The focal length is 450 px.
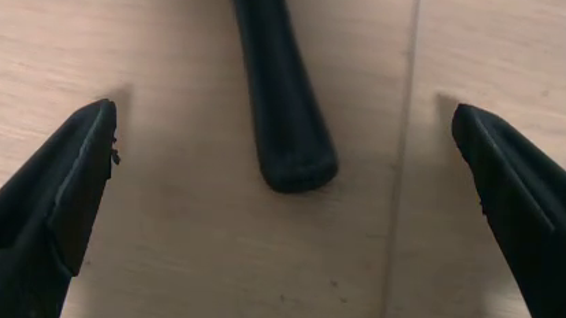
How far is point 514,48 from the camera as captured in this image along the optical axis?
0.153m

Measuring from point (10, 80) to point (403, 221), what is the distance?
0.134 meters

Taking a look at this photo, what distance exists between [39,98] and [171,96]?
43 millimetres

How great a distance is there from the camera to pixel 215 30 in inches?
6.16

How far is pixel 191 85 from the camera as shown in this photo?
0.148 m

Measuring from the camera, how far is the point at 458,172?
14.0 cm

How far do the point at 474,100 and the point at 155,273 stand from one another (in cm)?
11.2

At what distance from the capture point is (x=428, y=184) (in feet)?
0.455

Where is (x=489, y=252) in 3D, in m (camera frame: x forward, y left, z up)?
(0.132, -0.058, -0.026)

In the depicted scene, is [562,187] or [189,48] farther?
[189,48]

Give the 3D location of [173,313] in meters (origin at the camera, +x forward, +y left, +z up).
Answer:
(0.123, 0.030, -0.042)

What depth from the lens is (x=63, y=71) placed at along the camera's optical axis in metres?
0.145

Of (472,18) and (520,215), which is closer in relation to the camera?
(520,215)

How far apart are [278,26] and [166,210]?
0.224ft

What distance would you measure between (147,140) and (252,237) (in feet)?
0.148

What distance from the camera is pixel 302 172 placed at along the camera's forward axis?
132 millimetres

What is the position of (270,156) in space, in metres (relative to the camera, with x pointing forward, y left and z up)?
(0.133, 0.004, 0.001)

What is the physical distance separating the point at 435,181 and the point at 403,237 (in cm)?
2.0

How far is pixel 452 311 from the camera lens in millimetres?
127

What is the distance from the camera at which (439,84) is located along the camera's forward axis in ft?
0.486
